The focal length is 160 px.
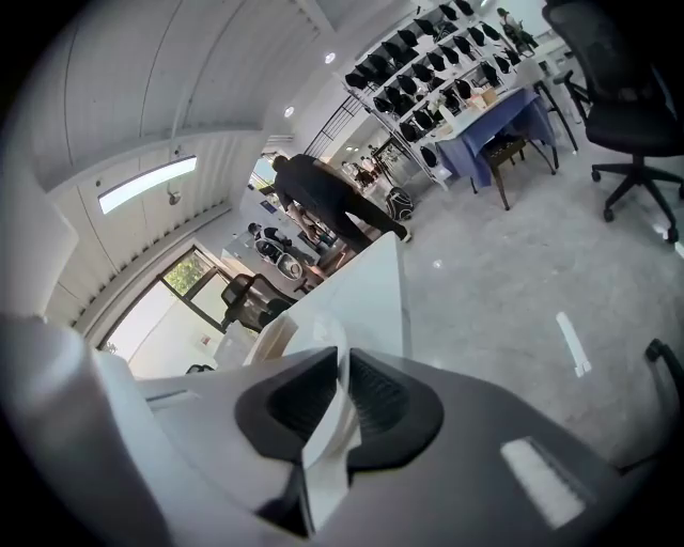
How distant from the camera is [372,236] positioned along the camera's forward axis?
2.484 m

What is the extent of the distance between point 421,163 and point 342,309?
2693 millimetres

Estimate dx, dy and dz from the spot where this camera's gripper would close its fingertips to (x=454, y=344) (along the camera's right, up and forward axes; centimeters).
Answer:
(58.2, -34.8, 60.5)

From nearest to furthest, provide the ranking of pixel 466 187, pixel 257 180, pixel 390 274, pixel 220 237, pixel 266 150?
pixel 390 274 < pixel 466 187 < pixel 220 237 < pixel 257 180 < pixel 266 150

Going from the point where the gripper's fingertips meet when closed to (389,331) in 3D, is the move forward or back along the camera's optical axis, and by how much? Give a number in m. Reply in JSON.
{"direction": "forward", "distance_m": 0.030}

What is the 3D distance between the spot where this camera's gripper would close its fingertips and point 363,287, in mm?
126

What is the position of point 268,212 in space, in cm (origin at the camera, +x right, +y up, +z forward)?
(-209.2, 154.3, 400.4)

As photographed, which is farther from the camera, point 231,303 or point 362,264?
point 231,303

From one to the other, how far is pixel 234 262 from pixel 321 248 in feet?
7.832

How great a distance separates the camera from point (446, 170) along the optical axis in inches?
61.62

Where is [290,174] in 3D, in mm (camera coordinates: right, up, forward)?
(-525, 888, 1350)

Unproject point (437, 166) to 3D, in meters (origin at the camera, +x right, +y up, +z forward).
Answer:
(1.102, 1.235, 1.591)

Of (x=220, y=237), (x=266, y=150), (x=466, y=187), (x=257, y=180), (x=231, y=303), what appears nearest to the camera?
(x=231, y=303)

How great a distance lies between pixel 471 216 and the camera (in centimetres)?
114.4

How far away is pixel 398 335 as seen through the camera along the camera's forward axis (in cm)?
12.6

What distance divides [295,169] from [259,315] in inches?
55.34

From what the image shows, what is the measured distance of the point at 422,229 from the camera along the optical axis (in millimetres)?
1683

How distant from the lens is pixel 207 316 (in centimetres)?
224.1

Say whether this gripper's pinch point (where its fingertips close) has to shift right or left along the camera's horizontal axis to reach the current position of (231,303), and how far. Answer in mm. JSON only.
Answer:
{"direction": "left", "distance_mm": 995}

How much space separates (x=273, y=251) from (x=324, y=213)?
1.311 meters

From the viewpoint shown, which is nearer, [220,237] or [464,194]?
[464,194]

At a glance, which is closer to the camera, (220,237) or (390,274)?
(390,274)

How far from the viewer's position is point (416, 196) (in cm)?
238.7

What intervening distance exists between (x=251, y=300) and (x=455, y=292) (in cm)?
163.6

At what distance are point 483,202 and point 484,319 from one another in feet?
3.510

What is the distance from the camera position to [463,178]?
1.558 meters

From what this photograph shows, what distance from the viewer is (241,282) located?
1.338 metres
